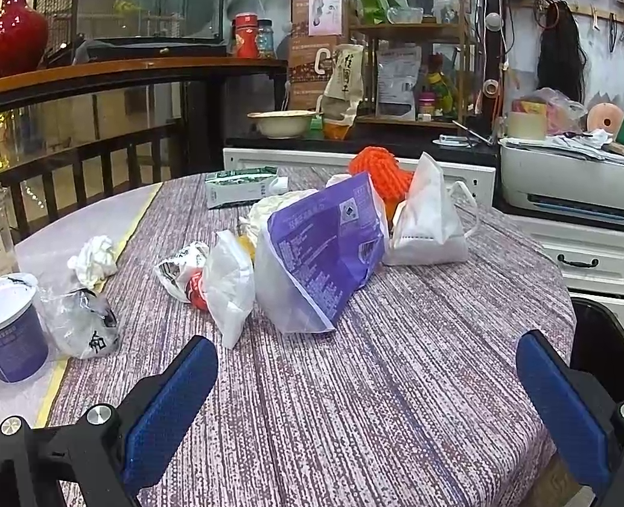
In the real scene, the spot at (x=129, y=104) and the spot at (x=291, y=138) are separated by 90 centimeters, point to point.
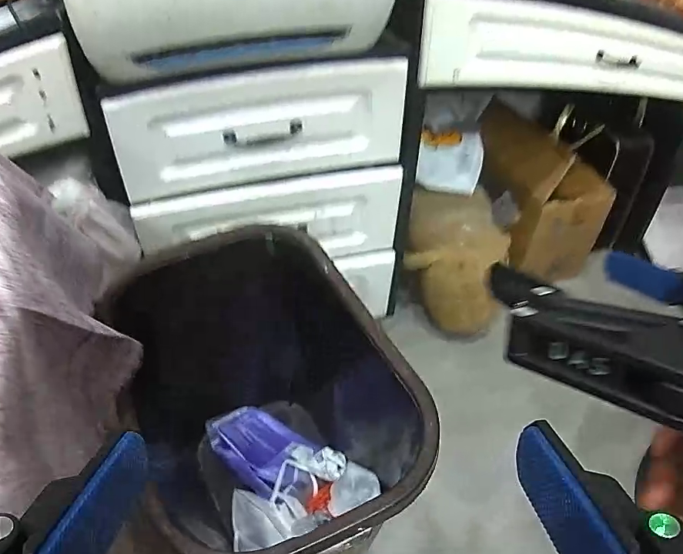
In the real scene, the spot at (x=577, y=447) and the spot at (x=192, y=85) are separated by 95 centimeters, point to point.
